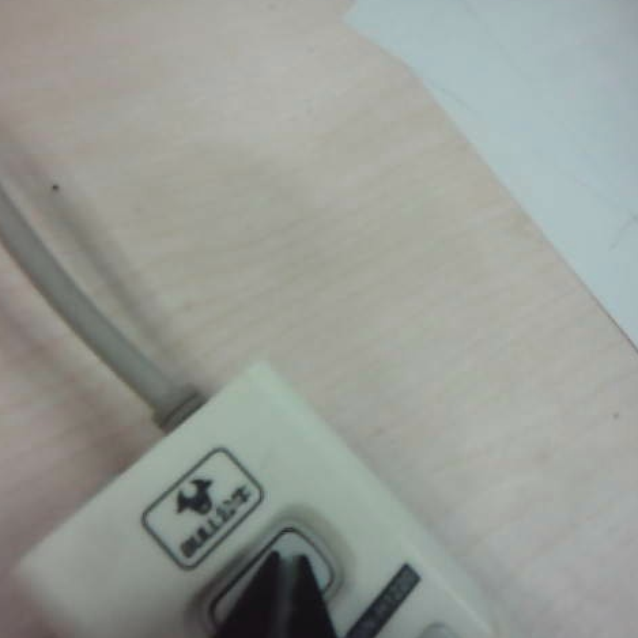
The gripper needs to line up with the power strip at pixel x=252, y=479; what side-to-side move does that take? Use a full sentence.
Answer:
The left-right offset of the power strip at pixel x=252, y=479 with respect to the end effector is 0.8cm to the left.
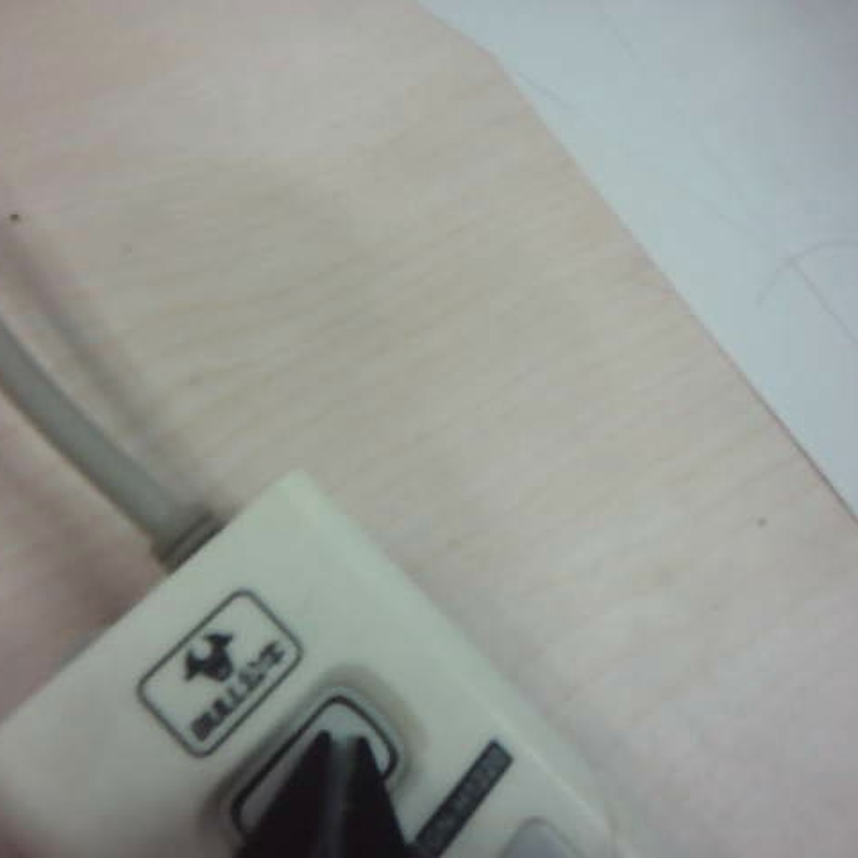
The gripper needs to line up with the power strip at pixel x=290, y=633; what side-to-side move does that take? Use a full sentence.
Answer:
The left-right offset of the power strip at pixel x=290, y=633 with respect to the end effector is 0.7cm to the left.
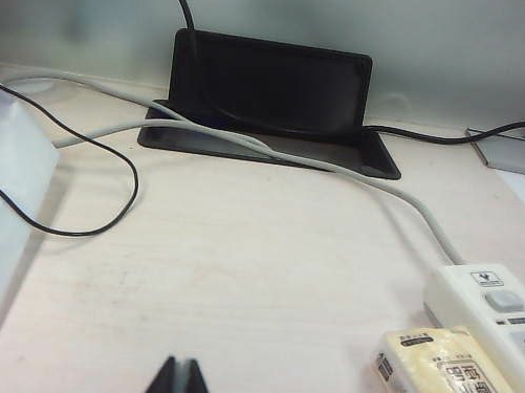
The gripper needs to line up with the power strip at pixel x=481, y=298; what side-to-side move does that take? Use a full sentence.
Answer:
The left-right offset of the power strip at pixel x=481, y=298 with respect to the end effector is 16.0cm to the right.
